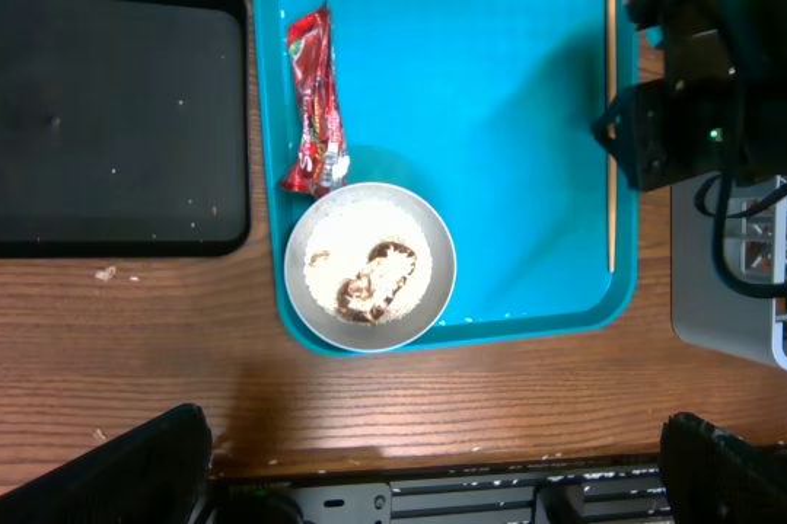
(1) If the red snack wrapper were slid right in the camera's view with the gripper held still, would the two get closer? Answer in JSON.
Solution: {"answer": "yes"}
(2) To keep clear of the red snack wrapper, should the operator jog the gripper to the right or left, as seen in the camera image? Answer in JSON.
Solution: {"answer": "right"}
